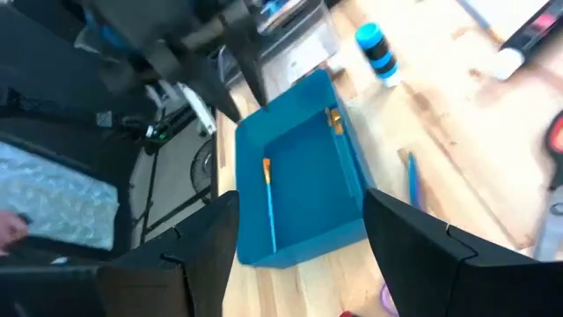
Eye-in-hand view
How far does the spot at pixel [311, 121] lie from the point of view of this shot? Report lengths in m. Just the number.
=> 0.485
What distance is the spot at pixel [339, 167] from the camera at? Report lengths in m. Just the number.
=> 0.408
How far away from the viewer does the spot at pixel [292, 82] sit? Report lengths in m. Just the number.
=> 0.581
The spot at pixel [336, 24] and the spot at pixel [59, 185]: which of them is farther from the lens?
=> spot at pixel [59, 185]
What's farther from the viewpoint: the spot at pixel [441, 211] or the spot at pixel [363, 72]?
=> spot at pixel [363, 72]
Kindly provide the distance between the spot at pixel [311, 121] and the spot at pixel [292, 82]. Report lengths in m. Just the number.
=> 0.136
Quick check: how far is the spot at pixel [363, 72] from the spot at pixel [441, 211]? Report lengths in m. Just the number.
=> 0.262
